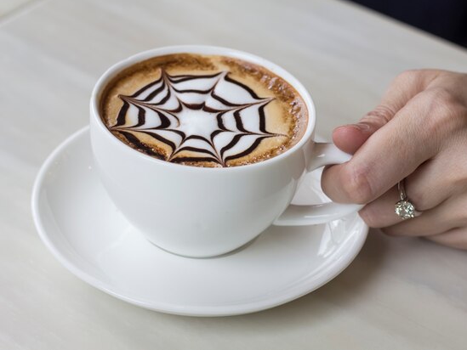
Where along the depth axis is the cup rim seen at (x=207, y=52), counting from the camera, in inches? 19.6 in
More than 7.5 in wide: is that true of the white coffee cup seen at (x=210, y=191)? no
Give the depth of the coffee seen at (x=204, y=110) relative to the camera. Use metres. 0.465 m
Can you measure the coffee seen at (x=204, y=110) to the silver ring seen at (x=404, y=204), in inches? 4.1 in
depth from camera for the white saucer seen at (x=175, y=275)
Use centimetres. 45.1 cm
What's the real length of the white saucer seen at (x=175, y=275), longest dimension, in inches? 5.4 in
